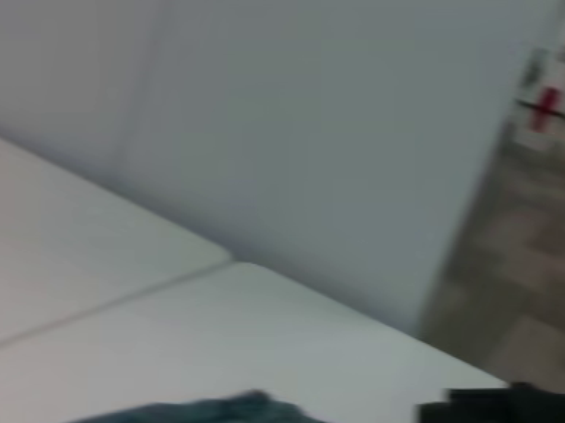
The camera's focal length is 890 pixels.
Depth order question: does the spot at (121, 73) come after the spot at (31, 326) going away from the camera? Write 1 for yes and 0 for no. 1
Could you estimate how far the spot at (329, 337) is from the camera? No need to be exact. Reply in plain English. Along the camera's viewing axis, the spot at (329, 337) is 78 centimetres out.
Depth reading at the spot at (558, 134)? No need to be exact. Reply in plain English. Measured from the camera, the spot at (558, 134) is 535 centimetres away.
From the spot at (329, 337), how far is the spot at (121, 73)? No need to be exact. Reply in plain English. Measured in 3D, the distance from the spot at (329, 337) to the spot at (121, 73) is 38 centimetres.
Calculate the distance from the spot at (558, 134) to the spot at (552, 336). No need to be exact. Reply in plain English. The spot at (552, 336) lies at a distance from the spot at (558, 134) of about 289 centimetres.
How far is the spot at (327, 309) from me, looking through this camera? No need to be exact. Reply in plain English. The camera's distance to the spot at (327, 309) comes out to 84 centimetres.
Which is further into the scene, the spot at (295, 336) or the spot at (552, 336)? Reply in plain English. Of the spot at (295, 336) and the spot at (552, 336), the more distant from the viewpoint is the spot at (552, 336).
dist the spot at (31, 326) to the spot at (295, 336)? No need to be exact. Reply in plain English. Between the spot at (31, 326) and the spot at (295, 336), the distance is 23 centimetres.
